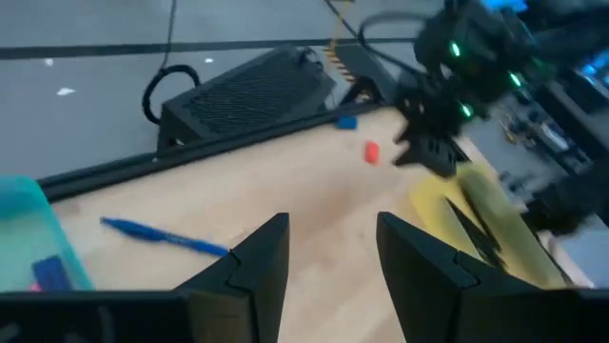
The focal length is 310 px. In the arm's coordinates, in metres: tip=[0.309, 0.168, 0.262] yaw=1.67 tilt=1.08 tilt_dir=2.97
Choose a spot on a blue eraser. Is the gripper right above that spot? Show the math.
Blue eraser: pixel (49, 272)
Where the gripper would land: below the image
Gap right in the image ≈ -0.137 m
Gap up in the image ≈ 0.047 m
Image right, in the arm's axes = (cos(yaw), sin(yaw)) = (cos(1.67), sin(1.67)) = (-0.099, 0.995)
Image up, in the arm's axes = (-sin(yaw), cos(yaw)) = (-0.995, -0.099)
Move = gap right × image right + gap up × image up = -0.137 × (-0.099, 0.995) + 0.047 × (-0.995, -0.099) = (-0.033, -0.141) m
New position = tip + move = (0.309, 0.168) + (-0.033, -0.141) = (0.276, 0.027) m
Distance to move = √((-0.033)² + (-0.141)²) = 0.145 m
Lined up (within 0.02 m)? 0.145 ≥ 0.02, so no
